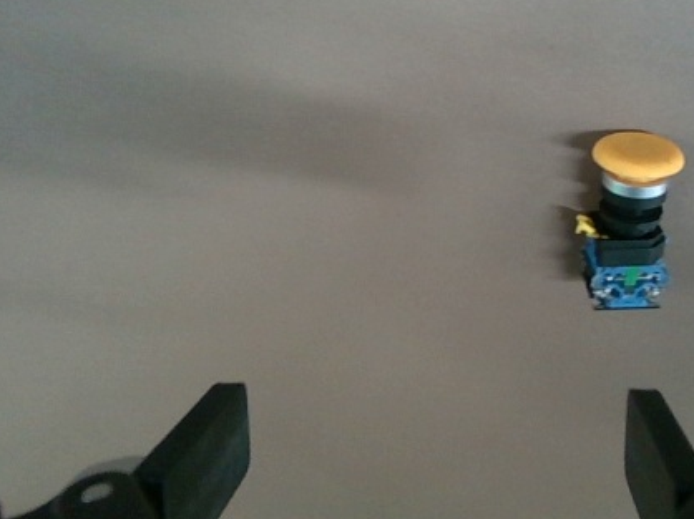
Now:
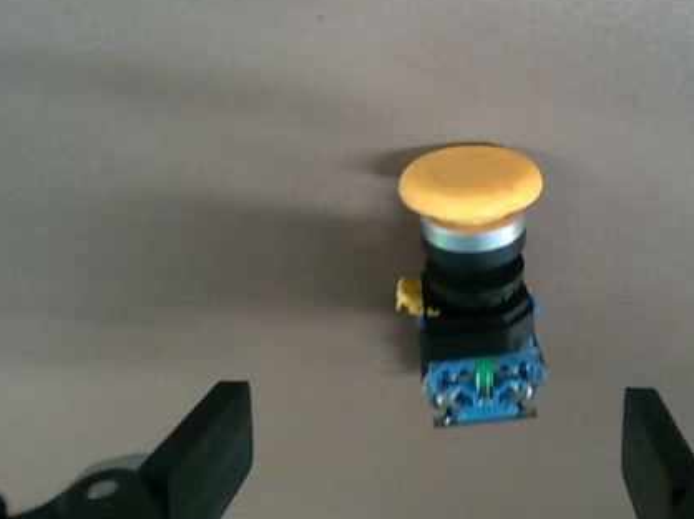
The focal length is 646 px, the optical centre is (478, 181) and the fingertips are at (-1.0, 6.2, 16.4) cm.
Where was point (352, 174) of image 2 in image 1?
[556, 145]
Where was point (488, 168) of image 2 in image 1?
[652, 148]
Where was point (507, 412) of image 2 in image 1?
[641, 303]
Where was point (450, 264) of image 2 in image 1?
[619, 204]
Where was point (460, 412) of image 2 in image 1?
[611, 301]
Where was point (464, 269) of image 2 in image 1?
[628, 208]
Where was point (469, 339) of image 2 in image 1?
[625, 253]
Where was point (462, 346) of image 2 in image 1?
[619, 258]
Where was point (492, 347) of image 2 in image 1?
[638, 260]
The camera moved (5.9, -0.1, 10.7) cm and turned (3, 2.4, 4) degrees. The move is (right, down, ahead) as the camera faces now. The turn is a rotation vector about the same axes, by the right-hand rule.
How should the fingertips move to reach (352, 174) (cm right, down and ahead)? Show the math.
Match in image 1: (556, 145)
Lens distortion: small
With the camera's turn undone = (556, 145) rotated by (-3, -2.4, -4) degrees = (527, 175)
Parallax in x = 527 − 352 = 175 px
Pixels from centre = 527 − 478 = 49 px
Depth = (focal length × move right − pixels from centre × move ahead) / parallax = (646 × 5.9 − 49 × 10.7) / 175 = (3811.4 − 524.3) / 175 = 3287.1 / 175 = 18.8 cm
Right of the camera = (x − centre x) × depth / focal length = (352 − 478) × 18.8 / 646 = -3.7 cm
Down from the camera = (y − centre y) × depth / focal length = (174 − 181) × 18.8 / 646 = -0.2 cm
Offset = (right, down, depth) − fingertips = (-3.7, -0.2, 18.8) − (-1.0, 6.2, 16.4) = (-2.7, -6.4, 2.4) cm
Between the fingers? no
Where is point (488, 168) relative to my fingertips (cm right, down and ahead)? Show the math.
Match in image 1: (652, 148)
Lens distortion: small
With the camera's turn undone = (652, 148) rotated by (-3, -2.4, -4) degrees = (622, 171)
Parallax in x = 622 − 488 = 134 px
Pixels from centre = 622 − 478 = 144 px
Depth = (focal length × move right − pixels from centre × move ahead) / parallax = (646 × 5.9 − 144 × 10.7) / 134 = (3811.4 − 1540.8) / 134 = 2270.6 / 134 = 16.9 cm
Right of the camera = (x − centre x) × depth / focal length = (488 − 478) × 16.9 / 646 = 0.3 cm
Down from the camera = (y − centre y) × depth / focal length = (168 − 181) × 16.9 / 646 = -0.3 cm
Offset = (right, down, depth) − fingertips = (0.3, -0.3, 16.9) − (-1.0, 6.2, 16.4) = (1.3, -6.5, 0.5) cm
Between the fingers? no
